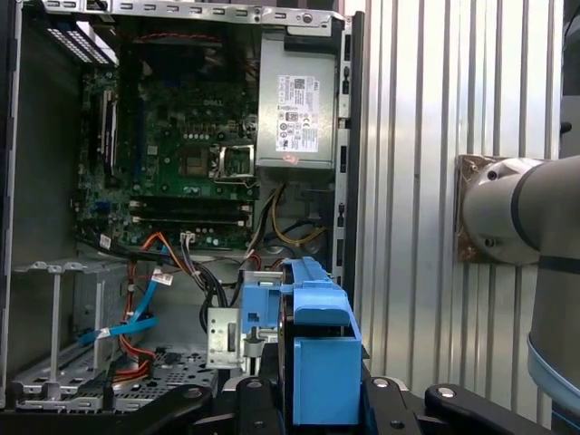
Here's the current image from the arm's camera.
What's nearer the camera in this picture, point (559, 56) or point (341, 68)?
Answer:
point (341, 68)
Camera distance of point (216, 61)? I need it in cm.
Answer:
39.7
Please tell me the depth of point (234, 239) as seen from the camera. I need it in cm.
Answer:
50.0
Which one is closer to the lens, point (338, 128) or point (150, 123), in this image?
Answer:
point (338, 128)
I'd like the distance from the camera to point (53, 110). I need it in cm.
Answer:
42.9
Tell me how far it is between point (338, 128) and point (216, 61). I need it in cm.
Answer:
16.1
